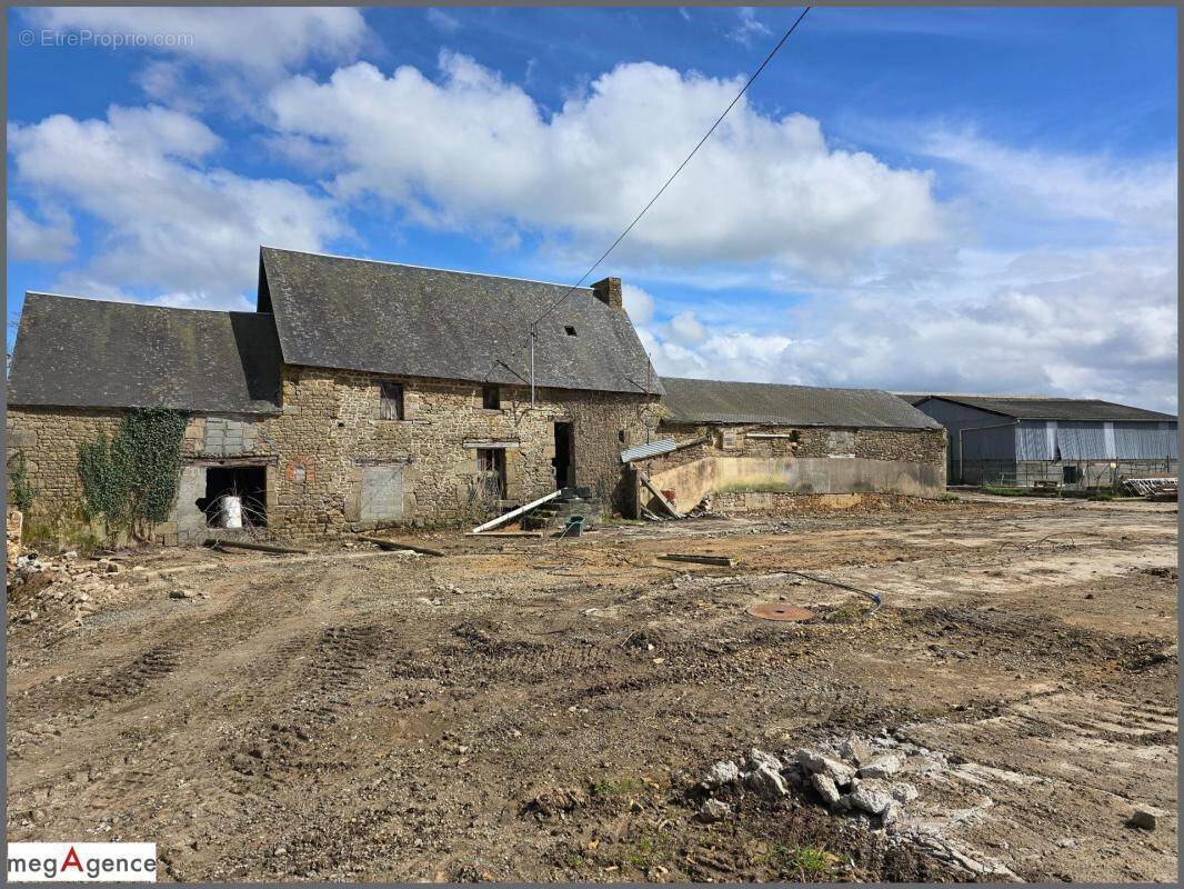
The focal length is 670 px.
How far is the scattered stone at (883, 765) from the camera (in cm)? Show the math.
Edge pixels: (858, 772), (901, 762)
Actual size ≈ 27.2 cm
Apparent size = √((901 − 858)² + (772 − 762)²) = 44 px
Distance = focal length × actual size / apparent size = 670 × 27.2 / 44 = 414.2 cm
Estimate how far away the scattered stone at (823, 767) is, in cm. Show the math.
Edge pixels: (797, 755), (852, 779)
Actual size ≈ 35.8 cm
Apparent size = √((852 − 797)² + (779 − 755)²) = 60 px
Distance = focal length × actual size / apparent size = 670 × 35.8 / 60 = 399.8 cm
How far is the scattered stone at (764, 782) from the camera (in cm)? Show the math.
Edge pixels: (744, 775), (789, 792)
Actual size ≈ 28.3 cm
Apparent size = √((789 − 744)² + (792 − 775)²) = 48 px
Distance = focal length × actual size / apparent size = 670 × 28.3 / 48 = 395.0 cm
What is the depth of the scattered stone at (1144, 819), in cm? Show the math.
Edge pixels: (1125, 820), (1162, 820)
Actual size ≈ 19.6 cm
Apparent size = 1162 − 1125 = 37 px
Distance = focal length × actual size / apparent size = 670 × 19.6 / 37 = 354.9 cm
